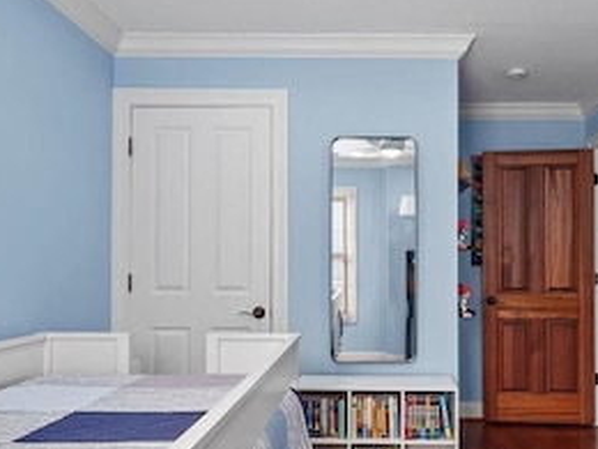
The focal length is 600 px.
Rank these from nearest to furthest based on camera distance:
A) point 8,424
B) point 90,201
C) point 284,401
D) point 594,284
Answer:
point 8,424 → point 284,401 → point 90,201 → point 594,284

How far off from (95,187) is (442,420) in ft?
6.57

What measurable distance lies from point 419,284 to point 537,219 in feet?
5.21

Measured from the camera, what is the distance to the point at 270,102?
3201 millimetres

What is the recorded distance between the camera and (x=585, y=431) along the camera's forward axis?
388 centimetres

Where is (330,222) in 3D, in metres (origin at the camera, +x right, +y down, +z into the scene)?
(0.18, -0.01, 3.15)

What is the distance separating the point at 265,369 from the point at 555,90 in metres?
3.36

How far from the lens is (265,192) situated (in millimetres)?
3197

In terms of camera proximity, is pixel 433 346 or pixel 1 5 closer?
pixel 1 5

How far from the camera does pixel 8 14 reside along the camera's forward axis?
2381 millimetres

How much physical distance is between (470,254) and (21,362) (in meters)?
3.16

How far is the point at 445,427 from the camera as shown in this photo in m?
2.77

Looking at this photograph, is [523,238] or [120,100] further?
[523,238]

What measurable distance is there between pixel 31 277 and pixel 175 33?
4.71 ft

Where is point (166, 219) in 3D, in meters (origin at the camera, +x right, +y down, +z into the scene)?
(-0.66, -0.01, 3.26)

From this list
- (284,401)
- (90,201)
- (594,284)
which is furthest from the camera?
(594,284)

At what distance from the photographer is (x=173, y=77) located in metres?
3.29

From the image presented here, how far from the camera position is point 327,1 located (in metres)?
2.73

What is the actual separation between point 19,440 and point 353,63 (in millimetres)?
2372

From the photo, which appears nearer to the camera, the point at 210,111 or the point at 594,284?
the point at 210,111

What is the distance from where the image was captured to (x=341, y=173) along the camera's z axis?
3.13 metres

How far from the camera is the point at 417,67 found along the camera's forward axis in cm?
312

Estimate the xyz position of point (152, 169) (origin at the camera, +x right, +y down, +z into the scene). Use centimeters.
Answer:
(-73, -28, 327)
